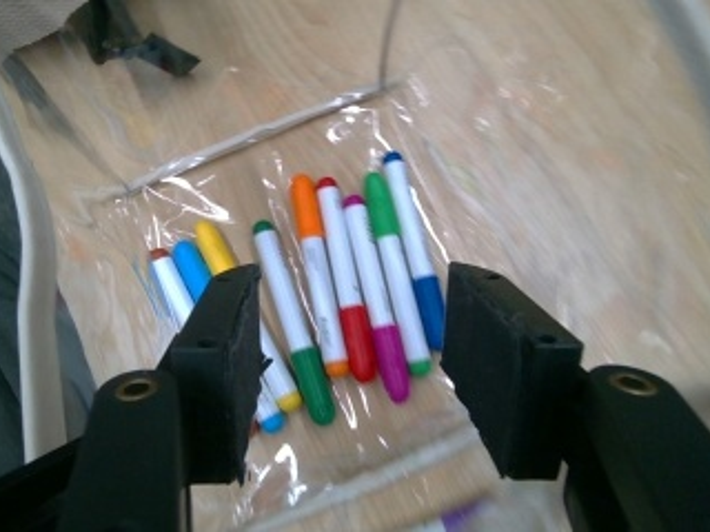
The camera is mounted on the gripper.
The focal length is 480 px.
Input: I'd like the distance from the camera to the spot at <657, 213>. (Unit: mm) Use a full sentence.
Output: The distance between the lens and the spot at <657, 213> is 339 millimetres.
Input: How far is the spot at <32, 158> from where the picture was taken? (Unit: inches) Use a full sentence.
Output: The spot at <32, 158> appears at a camera distance of 13.0 inches.
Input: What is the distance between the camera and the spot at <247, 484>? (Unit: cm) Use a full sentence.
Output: From the lens, the spot at <247, 484> is about 28.2 centimetres away.
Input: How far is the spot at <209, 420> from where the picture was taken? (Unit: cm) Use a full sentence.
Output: In camera coordinates, the spot at <209, 420> has a depth of 7.2 centimetres.
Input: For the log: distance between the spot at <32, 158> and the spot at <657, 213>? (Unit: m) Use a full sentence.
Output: Going straight from the spot at <32, 158> to the spot at <657, 213> covers 0.438 metres.
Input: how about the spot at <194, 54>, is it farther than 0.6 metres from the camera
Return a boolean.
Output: false
